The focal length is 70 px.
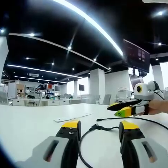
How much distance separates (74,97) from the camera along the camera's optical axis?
328.8 centimetres

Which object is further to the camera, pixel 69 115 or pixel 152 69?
pixel 152 69

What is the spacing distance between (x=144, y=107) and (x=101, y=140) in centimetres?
16.9

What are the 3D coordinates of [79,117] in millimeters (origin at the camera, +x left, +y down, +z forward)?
(35, 209, 440)

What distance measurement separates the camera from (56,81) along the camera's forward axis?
641.7 centimetres

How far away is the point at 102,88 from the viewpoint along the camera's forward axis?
432.8 cm

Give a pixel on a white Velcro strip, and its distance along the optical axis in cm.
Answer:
(73, 117), 43.6 cm

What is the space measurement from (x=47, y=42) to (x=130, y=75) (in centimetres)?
256.1

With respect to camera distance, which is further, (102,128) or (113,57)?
(113,57)

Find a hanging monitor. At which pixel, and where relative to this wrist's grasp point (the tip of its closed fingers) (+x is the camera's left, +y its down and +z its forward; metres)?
(135, 56), offset (-0.629, -0.432, 0.614)

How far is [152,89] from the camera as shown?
18.1 cm

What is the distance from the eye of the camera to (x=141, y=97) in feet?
0.673

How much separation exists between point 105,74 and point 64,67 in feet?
10.041

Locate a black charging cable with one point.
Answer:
(156, 121)

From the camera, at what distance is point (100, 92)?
419.1 centimetres

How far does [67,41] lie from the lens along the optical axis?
2487 millimetres

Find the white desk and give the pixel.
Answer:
(23, 129)

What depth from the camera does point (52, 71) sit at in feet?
16.667

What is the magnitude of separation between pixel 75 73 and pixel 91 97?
11.835ft

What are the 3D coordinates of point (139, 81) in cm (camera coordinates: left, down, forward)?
(-76.8, -3.9, 81.5)

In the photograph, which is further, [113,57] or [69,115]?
[113,57]
